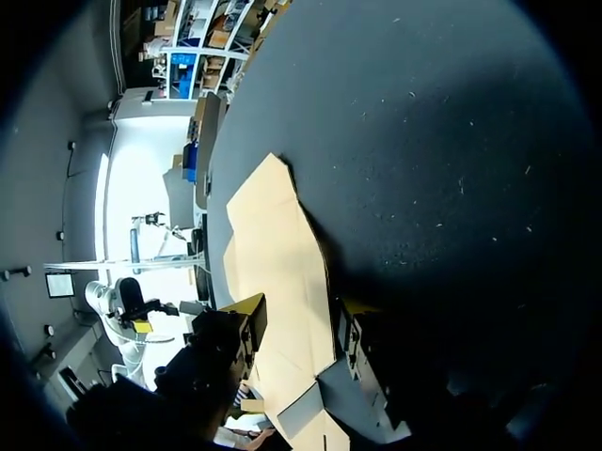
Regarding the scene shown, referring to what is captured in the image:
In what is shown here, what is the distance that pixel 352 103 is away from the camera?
0.08 meters

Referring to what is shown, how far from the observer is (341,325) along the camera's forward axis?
0.08 m

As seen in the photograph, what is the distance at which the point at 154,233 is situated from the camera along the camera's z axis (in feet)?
7.44

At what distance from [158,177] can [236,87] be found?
1900 mm

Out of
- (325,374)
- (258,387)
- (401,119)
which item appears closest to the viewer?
(401,119)

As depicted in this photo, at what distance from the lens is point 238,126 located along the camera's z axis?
11.28 inches

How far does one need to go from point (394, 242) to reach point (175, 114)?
12.330 ft

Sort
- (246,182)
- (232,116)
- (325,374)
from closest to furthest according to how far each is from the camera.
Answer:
(325,374) < (246,182) < (232,116)

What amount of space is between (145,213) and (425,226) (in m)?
3.55

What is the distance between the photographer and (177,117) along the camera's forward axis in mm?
2545

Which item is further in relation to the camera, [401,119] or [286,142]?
[286,142]

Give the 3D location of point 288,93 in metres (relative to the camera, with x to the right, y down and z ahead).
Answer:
(-0.012, -0.111, 0.140)

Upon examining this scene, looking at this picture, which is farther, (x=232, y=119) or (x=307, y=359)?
(x=232, y=119)

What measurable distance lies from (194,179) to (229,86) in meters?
1.70

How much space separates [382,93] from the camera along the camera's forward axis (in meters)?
0.07

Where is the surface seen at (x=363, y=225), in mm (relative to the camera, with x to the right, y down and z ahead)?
(27, 0, 85)

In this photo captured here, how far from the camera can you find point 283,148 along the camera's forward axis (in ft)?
0.49

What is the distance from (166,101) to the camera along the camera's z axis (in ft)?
7.63

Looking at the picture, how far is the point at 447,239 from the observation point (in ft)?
0.17

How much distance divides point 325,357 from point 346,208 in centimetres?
9.5

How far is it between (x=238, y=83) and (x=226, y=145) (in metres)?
2.62

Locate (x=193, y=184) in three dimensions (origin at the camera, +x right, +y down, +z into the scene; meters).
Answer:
(-1.699, -0.637, 2.696)

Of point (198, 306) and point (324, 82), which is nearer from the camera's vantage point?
point (324, 82)
